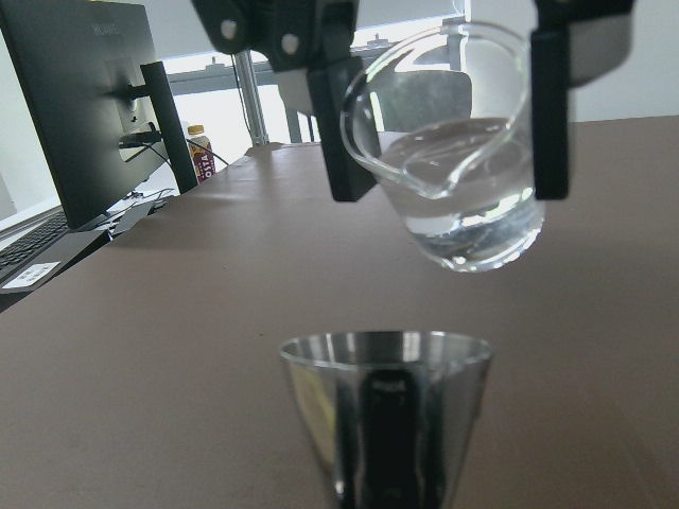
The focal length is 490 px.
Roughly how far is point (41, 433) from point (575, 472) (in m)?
0.380

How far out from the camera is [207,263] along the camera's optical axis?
627 mm

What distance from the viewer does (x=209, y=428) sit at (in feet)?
1.183

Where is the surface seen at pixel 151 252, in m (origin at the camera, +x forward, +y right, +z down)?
(0.687, -0.263, -0.006)

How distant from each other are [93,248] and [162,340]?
18.69 inches

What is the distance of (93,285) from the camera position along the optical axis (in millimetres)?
614

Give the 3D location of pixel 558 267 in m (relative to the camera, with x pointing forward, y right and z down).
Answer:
(0.502, 0.222, 0.011)

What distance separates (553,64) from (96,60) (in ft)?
2.891

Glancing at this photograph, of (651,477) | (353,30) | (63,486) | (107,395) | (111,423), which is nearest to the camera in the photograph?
(353,30)

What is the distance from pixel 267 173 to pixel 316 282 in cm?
50.4

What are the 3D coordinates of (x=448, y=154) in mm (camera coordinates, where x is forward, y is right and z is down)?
(136, 30, -28)

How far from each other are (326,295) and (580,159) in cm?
53.5

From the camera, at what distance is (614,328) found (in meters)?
0.402

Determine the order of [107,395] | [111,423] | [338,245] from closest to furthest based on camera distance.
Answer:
[111,423]
[107,395]
[338,245]

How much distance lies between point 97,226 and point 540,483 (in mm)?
928

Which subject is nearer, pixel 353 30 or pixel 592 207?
pixel 353 30

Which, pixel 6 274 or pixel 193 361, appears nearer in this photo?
pixel 193 361

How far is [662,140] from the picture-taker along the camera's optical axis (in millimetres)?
837

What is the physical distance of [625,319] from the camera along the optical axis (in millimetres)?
410

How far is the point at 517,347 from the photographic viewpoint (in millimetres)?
398

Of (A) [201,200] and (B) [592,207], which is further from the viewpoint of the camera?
(A) [201,200]

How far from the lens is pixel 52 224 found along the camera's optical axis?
1134mm

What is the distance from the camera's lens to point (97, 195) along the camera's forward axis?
2.561ft
